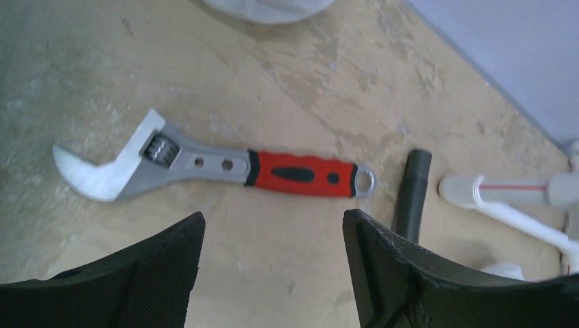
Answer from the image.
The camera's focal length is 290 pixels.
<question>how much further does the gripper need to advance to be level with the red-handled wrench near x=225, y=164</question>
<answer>7.1 cm ahead.</answer>
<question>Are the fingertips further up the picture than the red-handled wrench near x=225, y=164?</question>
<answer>No.</answer>
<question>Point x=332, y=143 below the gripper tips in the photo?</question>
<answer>No.</answer>
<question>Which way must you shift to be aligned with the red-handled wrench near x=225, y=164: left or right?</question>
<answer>The answer is left.</answer>
